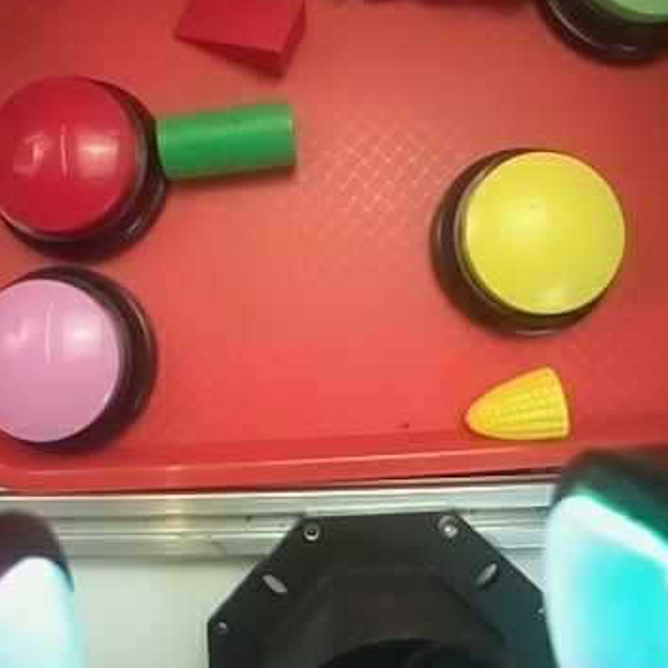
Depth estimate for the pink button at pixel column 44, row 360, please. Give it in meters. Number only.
0.267
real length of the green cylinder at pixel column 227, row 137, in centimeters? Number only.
6.0
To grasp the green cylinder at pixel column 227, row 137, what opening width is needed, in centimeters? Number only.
2.8
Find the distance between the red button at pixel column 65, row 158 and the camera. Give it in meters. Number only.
0.269
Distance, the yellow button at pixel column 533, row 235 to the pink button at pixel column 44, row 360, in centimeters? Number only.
21.6
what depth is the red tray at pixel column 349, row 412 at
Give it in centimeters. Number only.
29.6
